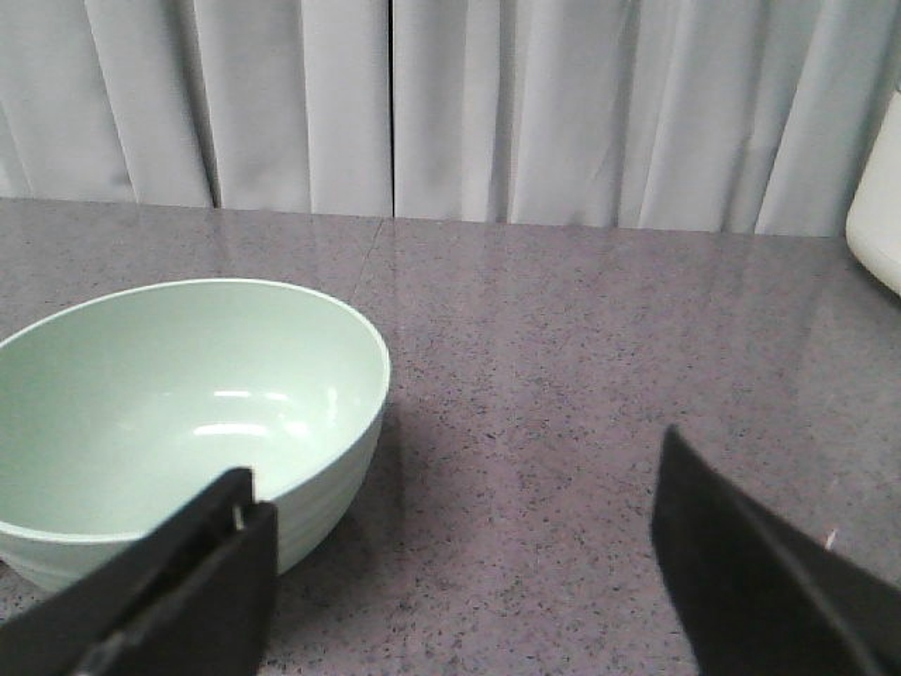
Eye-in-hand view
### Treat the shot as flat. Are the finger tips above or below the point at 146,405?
The finger tips appear below the point at 146,405 in the shot.

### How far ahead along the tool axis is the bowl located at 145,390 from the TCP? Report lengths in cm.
The bowl located at 145,390: 26.4 centimeters.

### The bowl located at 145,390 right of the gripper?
No.

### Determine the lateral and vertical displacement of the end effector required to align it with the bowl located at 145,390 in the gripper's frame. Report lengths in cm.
Move 17.8 centimeters left and 10.8 centimeters down.

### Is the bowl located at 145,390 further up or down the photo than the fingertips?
The bowl located at 145,390 is further up in the photo.

